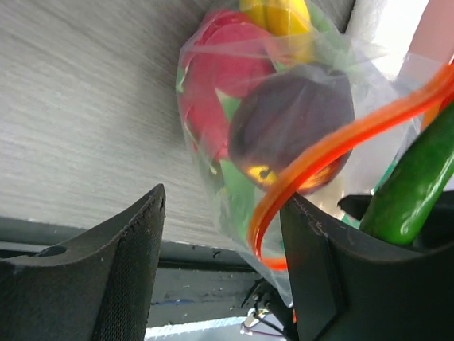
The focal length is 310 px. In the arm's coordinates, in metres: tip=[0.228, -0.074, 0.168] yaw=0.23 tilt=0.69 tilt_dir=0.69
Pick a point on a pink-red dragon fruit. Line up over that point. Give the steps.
Pink-red dragon fruit: pixel (225, 54)
Where the gripper would land: (113, 87)
Offset right in the image ≈ 0.067 m
Offset up in the image ≈ 0.029 m
Image right, in the arm's axes = (cos(yaw), sin(yaw)) = (cos(0.23), sin(0.23)) = (0.974, 0.228)
Image up, in the arm's axes = (-sin(yaw), cos(yaw)) = (-0.228, 0.974)
Move = offset right · image right + offset up · image up = 0.067 · (0.974, 0.228) + 0.029 · (-0.228, 0.974) = (0.059, 0.044) m
New position = tip + move = (0.228, -0.074) + (0.059, 0.044) = (0.287, -0.030) m
Length of the move = √(0.059² + 0.044²) = 0.074 m
Lined up already (within 0.02 m)? 0.074 ≥ 0.02, so no
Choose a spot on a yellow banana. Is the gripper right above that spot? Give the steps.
Yellow banana: pixel (284, 6)
Where the gripper would land: (113, 87)
Offset right in the image ≈ 0.121 m
Offset up in the image ≈ 0.058 m
Image right, in the arm's axes = (cos(yaw), sin(yaw)) = (cos(0.23), sin(0.23)) = (0.974, 0.228)
Image up, in the arm's axes = (-sin(yaw), cos(yaw)) = (-0.228, 0.974)
Move = offset right · image right + offset up · image up = 0.121 · (0.974, 0.228) + 0.058 · (-0.228, 0.974) = (0.105, 0.084) m
New position = tip + move = (0.228, -0.074) + (0.105, 0.084) = (0.333, 0.010) m
Length of the move = √(0.105² + 0.084²) = 0.134 m
Lined up (within 0.02 m)? 0.134 ≥ 0.02, so no
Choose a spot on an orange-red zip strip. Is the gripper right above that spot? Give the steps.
Orange-red zip strip: pixel (351, 138)
Where the gripper would land: (113, 87)
Offset right in the image ≈ 0.046 m
Offset up in the image ≈ 0.027 m (measured in the arm's xy plane; from this camera angle, the point appears below the landing spot)
Image right, in the arm's axes = (cos(yaw), sin(yaw)) = (cos(0.23), sin(0.23)) = (0.974, 0.228)
Image up, in the arm's axes = (-sin(yaw), cos(yaw)) = (-0.228, 0.974)
Move = offset right · image right + offset up · image up = 0.046 · (0.974, 0.228) + 0.027 · (-0.228, 0.974) = (0.039, 0.037) m
New position = tip + move = (0.228, -0.074) + (0.039, 0.037) = (0.267, -0.037) m
Length of the move = √(0.039² + 0.037²) = 0.054 m
Lined up (within 0.02 m)? 0.054 ≥ 0.02, so no
